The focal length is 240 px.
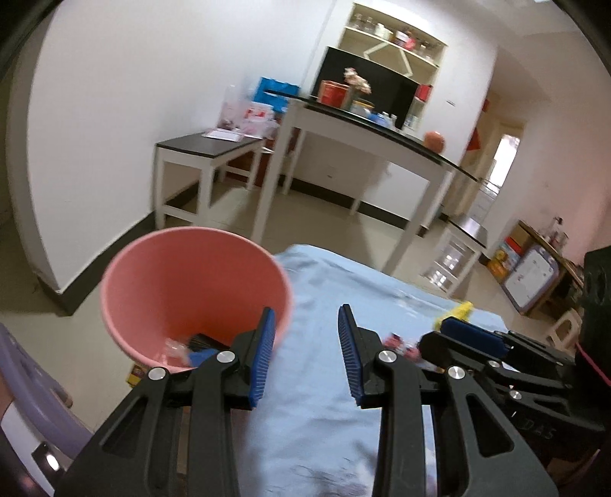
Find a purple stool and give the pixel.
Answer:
(30, 386)

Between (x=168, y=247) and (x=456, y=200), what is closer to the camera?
(x=168, y=247)

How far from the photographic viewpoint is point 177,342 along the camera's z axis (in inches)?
13.46

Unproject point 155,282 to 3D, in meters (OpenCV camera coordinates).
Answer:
(-0.215, 0.043, 0.285)

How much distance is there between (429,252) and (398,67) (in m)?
1.688

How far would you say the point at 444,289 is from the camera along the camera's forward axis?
4.840 feet

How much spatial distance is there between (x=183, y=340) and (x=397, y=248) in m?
0.887

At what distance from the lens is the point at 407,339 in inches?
12.39

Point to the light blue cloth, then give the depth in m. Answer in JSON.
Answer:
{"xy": [343, 275], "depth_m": 0.371}

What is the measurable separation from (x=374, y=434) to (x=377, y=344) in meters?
0.182

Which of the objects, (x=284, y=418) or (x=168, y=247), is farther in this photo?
(x=168, y=247)

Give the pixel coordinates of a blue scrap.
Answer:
[198,357]

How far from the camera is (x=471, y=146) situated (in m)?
2.593

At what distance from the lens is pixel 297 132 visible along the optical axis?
1.653 metres

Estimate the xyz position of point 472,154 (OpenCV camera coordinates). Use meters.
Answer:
(2.478, -1.460, 2.650)

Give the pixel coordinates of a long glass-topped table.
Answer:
(366,126)

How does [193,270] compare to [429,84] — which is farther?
[429,84]

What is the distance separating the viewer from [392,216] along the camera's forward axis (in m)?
2.107

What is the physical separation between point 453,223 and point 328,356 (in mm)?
1417

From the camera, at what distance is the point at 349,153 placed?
1.835 m

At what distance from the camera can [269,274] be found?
30.6 cm

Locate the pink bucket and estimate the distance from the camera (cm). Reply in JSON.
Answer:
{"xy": [191, 275], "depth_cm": 32.5}
